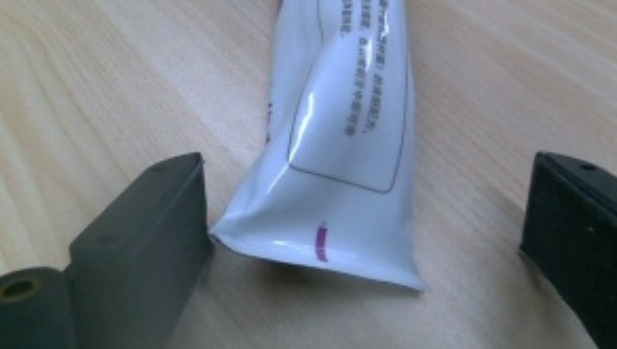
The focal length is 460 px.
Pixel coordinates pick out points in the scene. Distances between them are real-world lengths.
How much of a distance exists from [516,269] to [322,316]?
0.044 metres

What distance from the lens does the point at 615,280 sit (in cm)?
6.6

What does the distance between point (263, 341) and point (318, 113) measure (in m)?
0.048

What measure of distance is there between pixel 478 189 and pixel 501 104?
0.090 ft

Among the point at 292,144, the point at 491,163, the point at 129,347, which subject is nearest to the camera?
the point at 129,347

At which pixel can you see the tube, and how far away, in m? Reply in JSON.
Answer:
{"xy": [343, 92], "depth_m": 0.093}

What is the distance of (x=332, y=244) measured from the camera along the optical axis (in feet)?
0.295

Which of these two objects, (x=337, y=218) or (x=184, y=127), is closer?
(x=337, y=218)

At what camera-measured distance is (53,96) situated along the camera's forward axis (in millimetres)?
128

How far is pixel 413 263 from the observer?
0.326 ft

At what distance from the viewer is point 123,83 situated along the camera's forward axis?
129 mm

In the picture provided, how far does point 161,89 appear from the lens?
128mm

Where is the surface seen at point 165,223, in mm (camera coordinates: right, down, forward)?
(-22, 8, 73)

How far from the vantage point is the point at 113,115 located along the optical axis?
0.125 metres

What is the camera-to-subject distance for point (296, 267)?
0.104 meters

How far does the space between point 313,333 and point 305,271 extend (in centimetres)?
1.3

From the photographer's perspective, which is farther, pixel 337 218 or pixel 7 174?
pixel 7 174

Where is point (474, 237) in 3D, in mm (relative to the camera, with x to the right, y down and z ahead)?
(38, 15, 105)
